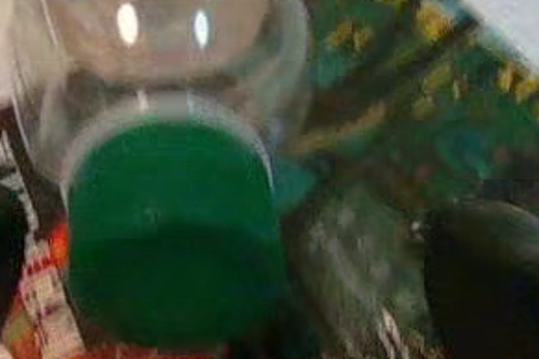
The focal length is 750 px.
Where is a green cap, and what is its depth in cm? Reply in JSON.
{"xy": [176, 234], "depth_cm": 9.4}
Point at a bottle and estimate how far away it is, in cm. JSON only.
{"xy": [160, 34], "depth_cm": 11.3}
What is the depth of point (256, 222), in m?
0.10
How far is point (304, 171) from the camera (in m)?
0.18
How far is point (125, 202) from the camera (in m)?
0.10
